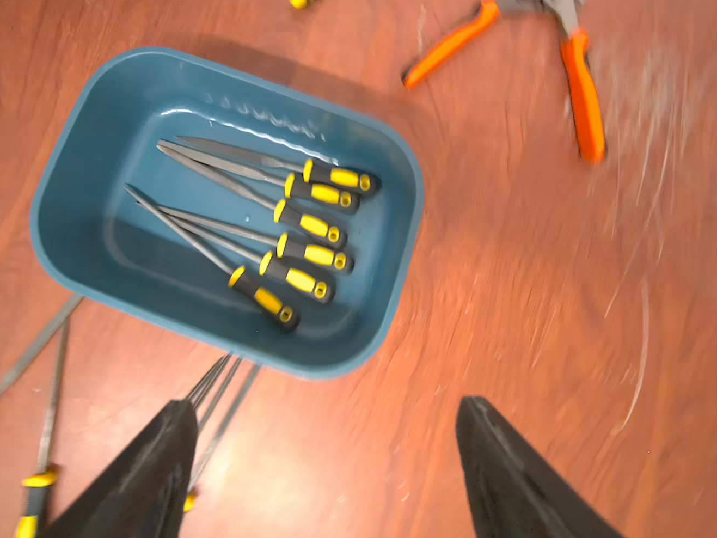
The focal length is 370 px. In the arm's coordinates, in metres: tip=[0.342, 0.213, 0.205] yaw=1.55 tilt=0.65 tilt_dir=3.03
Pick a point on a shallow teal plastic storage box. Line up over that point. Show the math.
Shallow teal plastic storage box: pixel (155, 95)
Going straight down, the gripper lands at: (317, 333)
Offset right in the image ≈ -0.132 m
Offset up in the image ≈ 0.172 m
Image right, in the arm's axes = (cos(yaw), sin(yaw)) = (cos(1.55), sin(1.55)) = (0.021, 1.000)
Image up, in the arm's axes = (-sin(yaw), cos(yaw)) = (-1.000, 0.021)
Move = offset right × image right + offset up × image up = -0.132 × (0.021, 1.000) + 0.172 × (-1.000, 0.021) = (-0.175, -0.128) m
Target = tip + move = (0.342, 0.213) + (-0.175, -0.128) = (0.167, 0.085) m
Distance to move = √((-0.175)² + (-0.128)²) = 0.217 m
Lined up before the move (within 0.02 m)? 0.217 ≥ 0.02, so no
